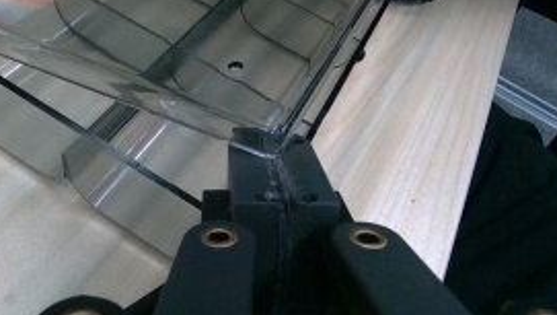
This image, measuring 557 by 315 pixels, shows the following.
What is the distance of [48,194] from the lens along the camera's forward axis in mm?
148

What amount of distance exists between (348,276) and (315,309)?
17mm

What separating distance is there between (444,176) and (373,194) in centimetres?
4.0

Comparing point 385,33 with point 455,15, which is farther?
point 455,15

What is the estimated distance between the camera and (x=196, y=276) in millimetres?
63

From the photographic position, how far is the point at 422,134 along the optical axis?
219mm

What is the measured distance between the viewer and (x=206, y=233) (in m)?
0.072

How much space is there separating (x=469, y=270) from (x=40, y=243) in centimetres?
25.8

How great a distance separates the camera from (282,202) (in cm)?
8.0

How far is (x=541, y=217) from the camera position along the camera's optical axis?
337 millimetres

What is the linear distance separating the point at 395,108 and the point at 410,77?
2.7 cm

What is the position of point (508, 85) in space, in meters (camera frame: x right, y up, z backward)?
(0.655, 0.209, -1.355)

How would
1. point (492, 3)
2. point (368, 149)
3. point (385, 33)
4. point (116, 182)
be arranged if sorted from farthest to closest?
point (492, 3)
point (385, 33)
point (368, 149)
point (116, 182)

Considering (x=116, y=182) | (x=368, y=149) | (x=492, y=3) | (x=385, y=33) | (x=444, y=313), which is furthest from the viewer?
(x=492, y=3)

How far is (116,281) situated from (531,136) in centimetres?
37.4

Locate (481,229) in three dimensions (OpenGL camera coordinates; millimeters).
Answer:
(138, -49, -325)

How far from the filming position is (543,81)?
1.415 metres

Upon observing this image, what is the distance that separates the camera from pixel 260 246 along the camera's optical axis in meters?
0.079

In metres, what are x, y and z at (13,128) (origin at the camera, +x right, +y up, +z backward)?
(-0.087, 0.009, -0.137)

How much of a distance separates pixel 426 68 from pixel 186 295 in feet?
0.722

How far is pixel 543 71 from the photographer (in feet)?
4.743

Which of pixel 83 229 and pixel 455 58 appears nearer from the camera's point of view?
pixel 83 229

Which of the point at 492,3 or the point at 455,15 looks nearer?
the point at 455,15
